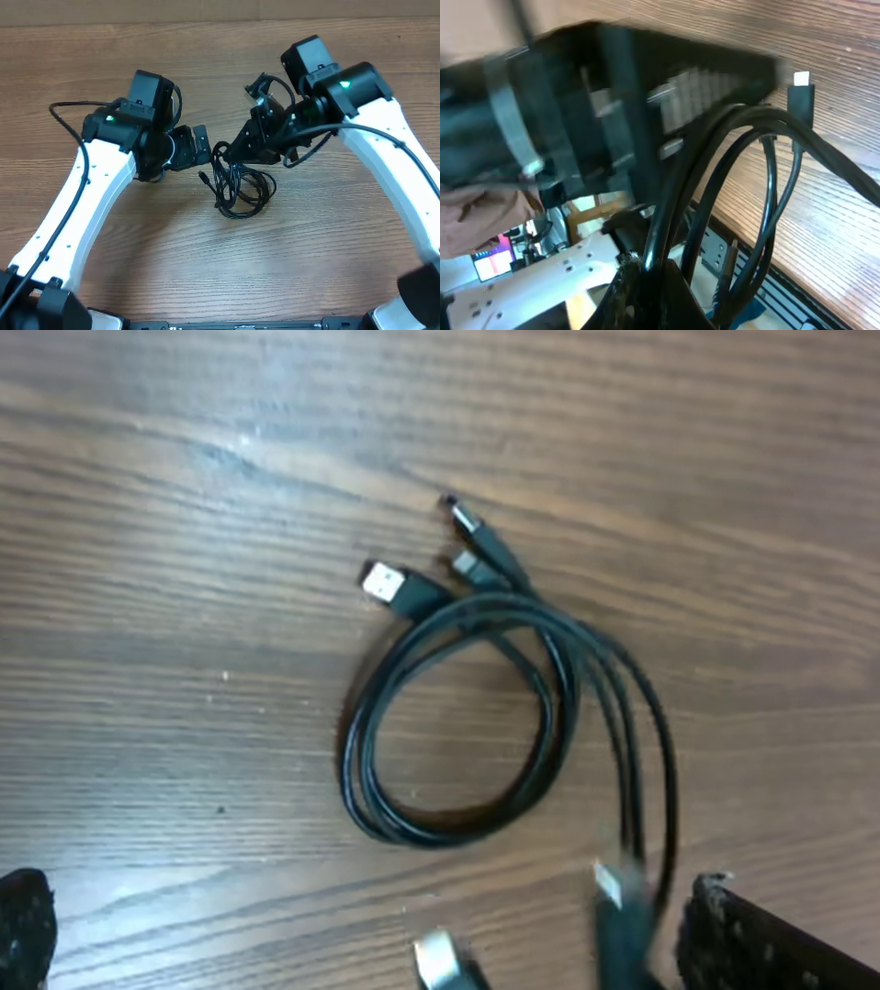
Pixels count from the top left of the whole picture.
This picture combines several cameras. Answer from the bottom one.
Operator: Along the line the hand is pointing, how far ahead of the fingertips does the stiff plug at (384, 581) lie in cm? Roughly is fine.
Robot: Ignoring sideways offset, the stiff plug at (384, 581) is ahead of the fingertips along the gripper's axis by 16 centimeters.
